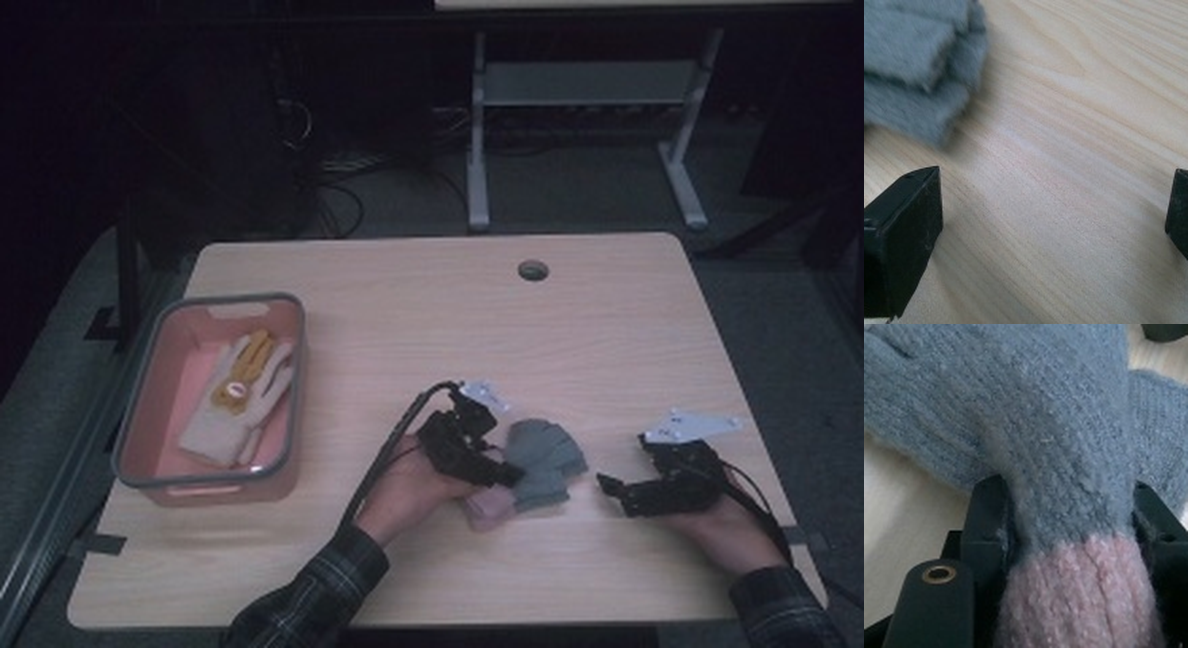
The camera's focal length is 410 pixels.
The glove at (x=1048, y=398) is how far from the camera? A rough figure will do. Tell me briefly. 9 cm.
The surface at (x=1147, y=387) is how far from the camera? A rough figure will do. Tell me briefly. 14 cm.
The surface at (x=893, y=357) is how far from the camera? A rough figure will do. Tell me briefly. 10 cm.
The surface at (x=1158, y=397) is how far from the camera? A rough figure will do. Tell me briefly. 14 cm.
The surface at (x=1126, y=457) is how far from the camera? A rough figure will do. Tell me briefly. 9 cm.
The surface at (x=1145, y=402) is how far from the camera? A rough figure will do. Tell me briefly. 13 cm.
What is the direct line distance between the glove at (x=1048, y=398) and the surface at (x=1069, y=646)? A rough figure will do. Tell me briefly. Roughly 5 cm in a straight line.
